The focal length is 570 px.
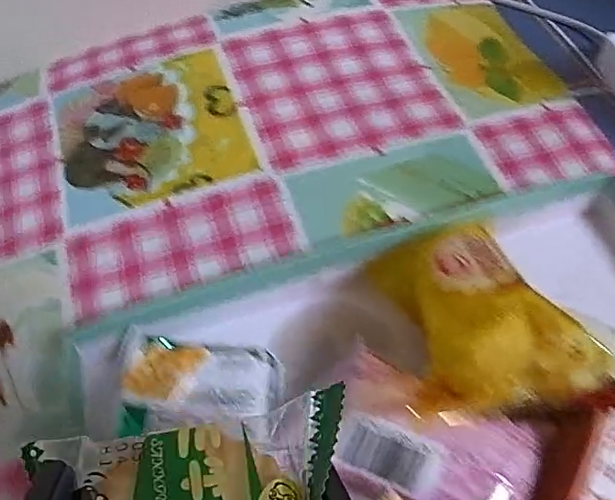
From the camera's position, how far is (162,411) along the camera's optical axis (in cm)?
20.8

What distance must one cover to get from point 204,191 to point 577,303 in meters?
0.208

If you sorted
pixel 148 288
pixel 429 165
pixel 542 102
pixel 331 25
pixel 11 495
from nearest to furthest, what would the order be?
1. pixel 11 495
2. pixel 148 288
3. pixel 429 165
4. pixel 542 102
5. pixel 331 25

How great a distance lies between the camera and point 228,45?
1.215ft

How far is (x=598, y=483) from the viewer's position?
17.5 centimetres

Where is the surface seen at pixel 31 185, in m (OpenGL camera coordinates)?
(-0.169, 0.044, -0.320)

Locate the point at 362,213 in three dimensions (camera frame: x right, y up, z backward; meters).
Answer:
(0.029, 0.019, -0.298)

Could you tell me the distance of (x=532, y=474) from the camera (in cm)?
18.9

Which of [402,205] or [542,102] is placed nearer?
[402,205]

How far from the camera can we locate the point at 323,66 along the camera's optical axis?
362 millimetres

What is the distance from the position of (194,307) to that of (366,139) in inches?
5.88

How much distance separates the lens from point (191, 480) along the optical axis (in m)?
0.092

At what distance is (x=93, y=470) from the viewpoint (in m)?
0.096

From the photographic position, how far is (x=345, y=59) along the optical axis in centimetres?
36.6

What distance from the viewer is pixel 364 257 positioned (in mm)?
258

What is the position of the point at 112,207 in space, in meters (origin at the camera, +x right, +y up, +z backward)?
(-0.110, 0.026, -0.309)

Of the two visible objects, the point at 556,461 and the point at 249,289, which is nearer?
the point at 556,461

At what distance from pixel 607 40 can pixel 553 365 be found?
0.944ft

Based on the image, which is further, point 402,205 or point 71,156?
point 71,156

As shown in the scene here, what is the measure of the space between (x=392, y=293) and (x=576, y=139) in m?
0.174

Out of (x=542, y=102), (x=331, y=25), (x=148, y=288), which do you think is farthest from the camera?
(x=331, y=25)

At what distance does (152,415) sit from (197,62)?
9.75 inches

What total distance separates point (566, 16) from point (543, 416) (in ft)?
1.137
